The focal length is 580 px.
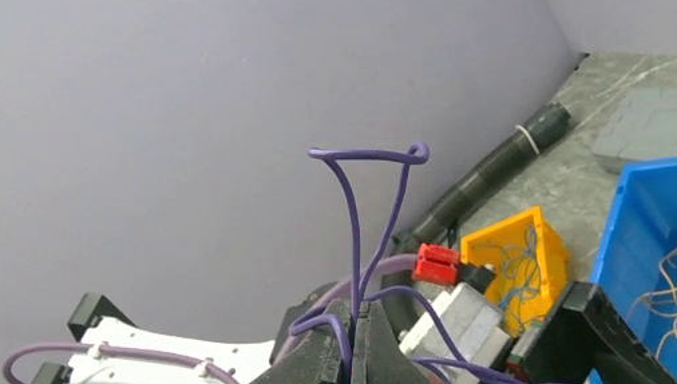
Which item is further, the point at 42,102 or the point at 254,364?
the point at 42,102

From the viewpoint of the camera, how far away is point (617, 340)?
0.280 m

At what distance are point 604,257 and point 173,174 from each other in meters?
0.557

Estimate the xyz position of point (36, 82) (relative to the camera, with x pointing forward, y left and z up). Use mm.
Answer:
(725, 357, 129)

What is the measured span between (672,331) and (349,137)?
0.517 metres

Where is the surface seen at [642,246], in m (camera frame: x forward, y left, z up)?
(0.606, -0.332, -0.059)

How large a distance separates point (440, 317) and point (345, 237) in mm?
697

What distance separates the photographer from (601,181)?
30.69 inches

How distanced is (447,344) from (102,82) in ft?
2.143

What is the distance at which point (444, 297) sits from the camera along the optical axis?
0.812 feet

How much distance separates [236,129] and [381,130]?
22.8 cm

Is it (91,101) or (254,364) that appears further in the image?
(91,101)

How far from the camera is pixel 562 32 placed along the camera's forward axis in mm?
1006

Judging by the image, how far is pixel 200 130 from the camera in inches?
31.94

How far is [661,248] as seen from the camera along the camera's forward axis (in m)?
0.630

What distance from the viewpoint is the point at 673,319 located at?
1.886 ft

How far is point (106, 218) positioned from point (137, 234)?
4.5 cm

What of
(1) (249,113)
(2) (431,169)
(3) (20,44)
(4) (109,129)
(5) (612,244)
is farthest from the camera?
(2) (431,169)

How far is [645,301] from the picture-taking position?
0.595 m

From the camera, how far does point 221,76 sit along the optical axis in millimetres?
806

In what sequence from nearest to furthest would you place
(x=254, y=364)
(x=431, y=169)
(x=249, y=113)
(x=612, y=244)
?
1. (x=254, y=364)
2. (x=612, y=244)
3. (x=249, y=113)
4. (x=431, y=169)

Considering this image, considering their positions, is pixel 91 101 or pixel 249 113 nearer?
pixel 91 101

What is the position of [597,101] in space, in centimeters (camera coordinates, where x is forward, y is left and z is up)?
(88.8, -40.4, 14.1)
